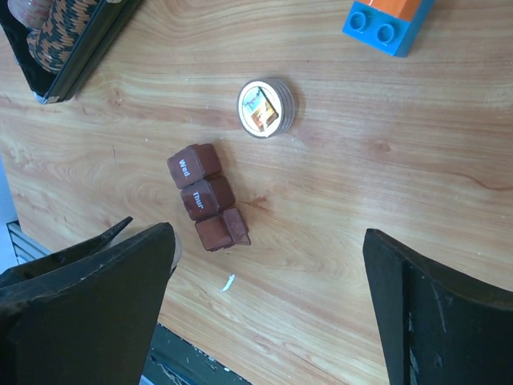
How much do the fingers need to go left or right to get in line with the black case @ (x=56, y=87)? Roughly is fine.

Should be 22 centimeters to the left.

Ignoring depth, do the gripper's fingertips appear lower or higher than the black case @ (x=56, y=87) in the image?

The gripper's fingertips are lower in the image.

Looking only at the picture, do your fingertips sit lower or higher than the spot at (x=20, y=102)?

In the picture, the fingertips appear lower than the spot at (x=20, y=102).

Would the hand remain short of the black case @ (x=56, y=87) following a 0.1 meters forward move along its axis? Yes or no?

Yes.

